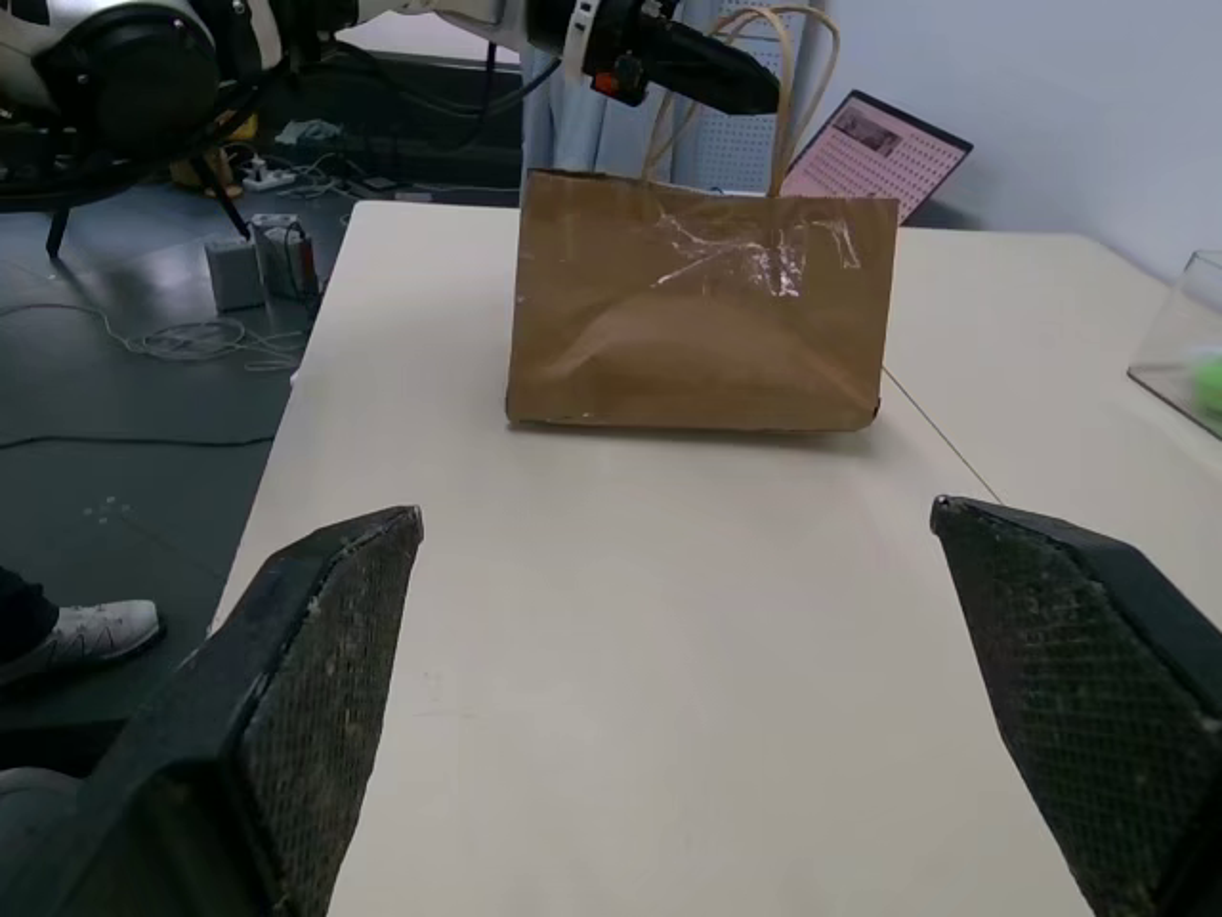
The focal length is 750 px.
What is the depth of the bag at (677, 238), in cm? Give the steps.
Real span ≈ 19.4 cm
Edge pixels: (522, 231), (894, 250)
Span in pixels = sqrt((894 - 522)^2 + (250 - 231)^2) = 372 px
Distance = focal length * real span / span in pixels = 750 * 19.4 / 372 = 39.1 cm
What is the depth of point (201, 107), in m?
0.316
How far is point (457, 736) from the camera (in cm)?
24.9
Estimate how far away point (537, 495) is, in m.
0.353
